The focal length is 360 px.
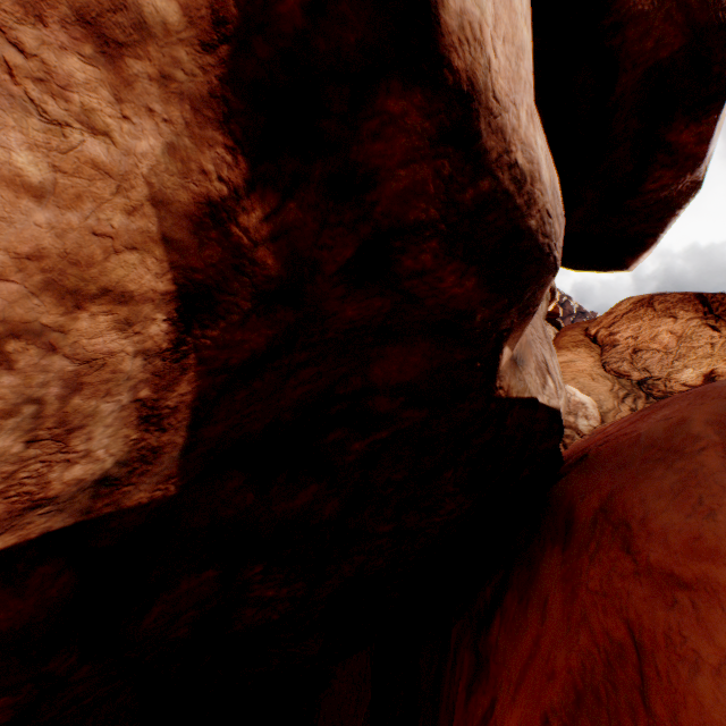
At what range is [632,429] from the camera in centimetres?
534

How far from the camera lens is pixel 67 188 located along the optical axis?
1.24m

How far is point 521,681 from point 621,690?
84 centimetres

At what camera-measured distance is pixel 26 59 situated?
40.7 inches

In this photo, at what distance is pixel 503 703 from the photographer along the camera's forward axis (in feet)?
7.55

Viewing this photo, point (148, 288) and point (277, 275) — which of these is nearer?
point (148, 288)

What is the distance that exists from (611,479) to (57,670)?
14.2ft

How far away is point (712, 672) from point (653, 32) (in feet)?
16.2

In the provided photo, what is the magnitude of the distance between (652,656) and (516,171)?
2496mm

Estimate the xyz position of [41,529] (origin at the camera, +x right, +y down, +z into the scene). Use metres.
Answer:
(-2.00, 1.03, 2.25)

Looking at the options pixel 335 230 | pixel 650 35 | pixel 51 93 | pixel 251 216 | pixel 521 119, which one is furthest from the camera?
pixel 650 35

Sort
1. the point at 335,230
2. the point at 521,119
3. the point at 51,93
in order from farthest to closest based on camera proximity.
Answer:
the point at 521,119 → the point at 335,230 → the point at 51,93

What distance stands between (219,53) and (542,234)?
2.12 m

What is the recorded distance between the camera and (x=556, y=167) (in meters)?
4.08

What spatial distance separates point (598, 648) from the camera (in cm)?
178

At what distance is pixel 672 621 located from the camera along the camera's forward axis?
1515mm

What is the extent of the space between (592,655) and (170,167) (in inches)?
117

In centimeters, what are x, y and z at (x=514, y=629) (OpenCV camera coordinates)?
(113, 198, 270)

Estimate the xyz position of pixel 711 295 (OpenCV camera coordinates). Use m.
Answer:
(33.57, -6.50, 34.94)

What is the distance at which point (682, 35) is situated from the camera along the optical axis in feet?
11.4

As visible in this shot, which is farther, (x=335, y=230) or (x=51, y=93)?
(x=335, y=230)

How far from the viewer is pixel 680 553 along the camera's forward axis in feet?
5.51

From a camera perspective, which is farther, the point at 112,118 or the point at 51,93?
the point at 112,118
